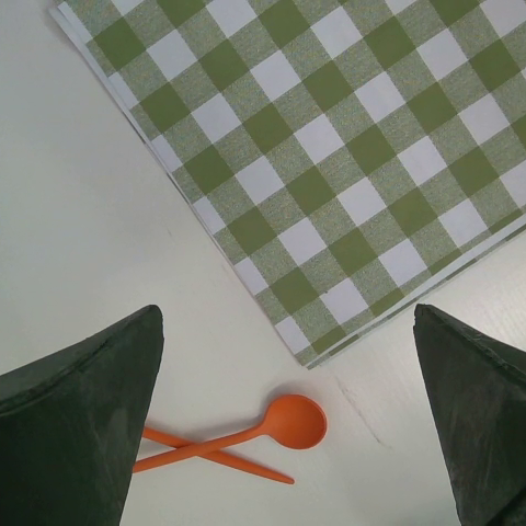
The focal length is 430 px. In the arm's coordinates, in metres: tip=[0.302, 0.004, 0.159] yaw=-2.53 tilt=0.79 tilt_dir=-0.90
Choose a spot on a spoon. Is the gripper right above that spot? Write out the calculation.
Spoon: at (294, 421)
Spot straight below the gripper: (302, 271)
Error right in the picture ≈ -0.006 m
Error up in the picture ≈ -0.107 m
Picture right, in the arm's axes = (cos(yaw), sin(yaw)) = (cos(-2.53), sin(-2.53)) = (-0.819, -0.574)
Picture up, in the arm's axes = (-sin(yaw), cos(yaw)) = (0.574, -0.819)
Move = error right * picture right + error up * picture up = -0.006 * (-0.819, -0.574) + (-0.107) * (0.574, -0.819) = (-0.057, 0.091) m
Target = tip + move = (0.302, 0.004) + (-0.057, 0.091) = (0.245, 0.095) m
Length of the move = sqrt((-0.057)^2 + 0.091^2) = 0.107 m
Lined up (within 0.02 m)? 0.107 >= 0.02, so no
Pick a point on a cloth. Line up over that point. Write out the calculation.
Cloth: at (357, 145)
Spot straight below the gripper: (302, 271)
Error right in the picture ≈ 0.038 m
Error up in the picture ≈ 0.085 m
Picture right, in the arm's axes = (cos(yaw), sin(yaw)) = (cos(-2.53), sin(-2.53)) = (-0.819, -0.574)
Picture up, in the arm's axes = (-sin(yaw), cos(yaw)) = (0.574, -0.819)
Move = error right * picture right + error up * picture up = 0.038 * (-0.819, -0.574) + 0.085 * (0.574, -0.819) = (0.018, -0.091) m
Target = tip + move = (0.302, 0.004) + (0.018, -0.091) = (0.320, -0.087) m
Length of the move = sqrt(0.018^2 + (-0.091)^2) = 0.093 m
Lined up before the move (within 0.02 m)? 0.093 >= 0.02, so no
